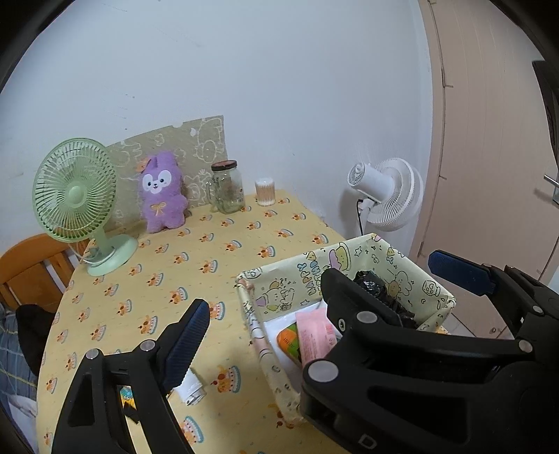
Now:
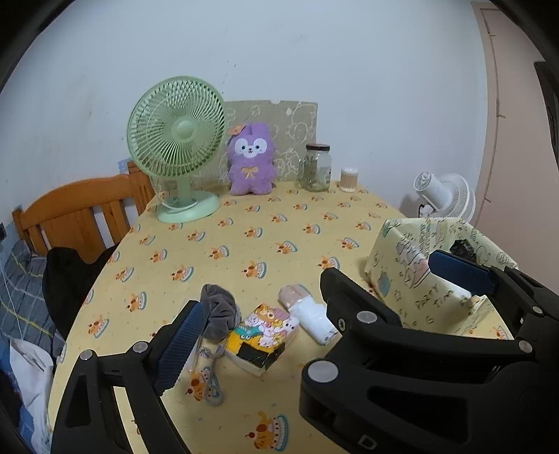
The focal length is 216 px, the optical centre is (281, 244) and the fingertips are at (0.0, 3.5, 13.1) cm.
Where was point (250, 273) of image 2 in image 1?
[144, 329]
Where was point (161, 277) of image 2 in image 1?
[85, 336]
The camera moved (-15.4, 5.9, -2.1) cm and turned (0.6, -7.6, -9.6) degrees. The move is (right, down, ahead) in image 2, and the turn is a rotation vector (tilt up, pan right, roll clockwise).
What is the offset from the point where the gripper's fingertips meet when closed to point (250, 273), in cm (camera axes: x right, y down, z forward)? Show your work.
Match in image 1: (144, 329)
Lens distortion: too large to triangulate
Depth ≈ 31.9 cm
Right of the camera ≈ -4.7 cm
Down from the camera ≈ 4.4 cm
From the fingertips = (right, down, depth) − fingertips = (-4.7, 4.4, 31.9) − (0.0, 3.5, 13.1) = (-4.7, 0.9, 18.8) cm
Between the fingers? no
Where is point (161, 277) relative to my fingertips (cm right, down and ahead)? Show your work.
Match in image 1: (85, 336)
Lens distortion: too large to triangulate
Depth ≈ 30.3 cm
Right of the camera ≈ -19.2 cm
Down from the camera ≈ 5.2 cm
From the fingertips = (right, down, depth) − fingertips = (-19.2, 5.2, 30.3) − (0.0, 3.5, 13.1) = (-19.2, 1.7, 17.2) cm
Between the fingers? no
